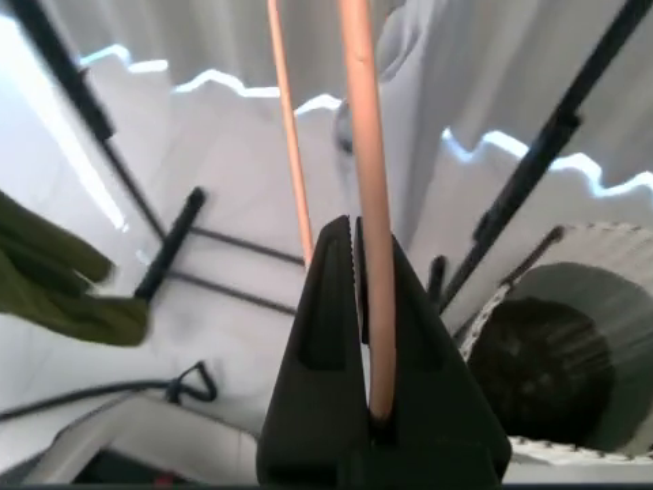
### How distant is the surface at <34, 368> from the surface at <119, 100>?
Looks like 0.890 m.

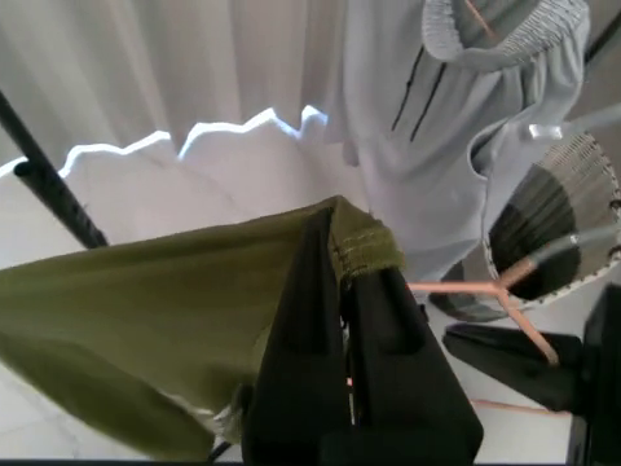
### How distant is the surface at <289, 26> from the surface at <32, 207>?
Looks like 0.955 m.

